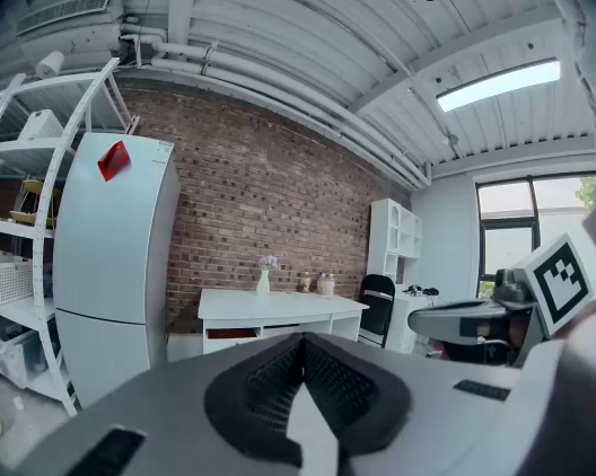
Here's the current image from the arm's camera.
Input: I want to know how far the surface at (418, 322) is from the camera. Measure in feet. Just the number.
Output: 0.5
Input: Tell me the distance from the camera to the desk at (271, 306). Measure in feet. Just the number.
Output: 3.5
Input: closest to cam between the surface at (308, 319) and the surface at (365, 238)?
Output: surface at (308, 319)
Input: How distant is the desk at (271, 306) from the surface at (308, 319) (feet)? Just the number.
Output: 0.9
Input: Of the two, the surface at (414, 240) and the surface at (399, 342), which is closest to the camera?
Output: surface at (399, 342)
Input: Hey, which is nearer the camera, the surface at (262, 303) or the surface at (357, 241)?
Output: surface at (262, 303)
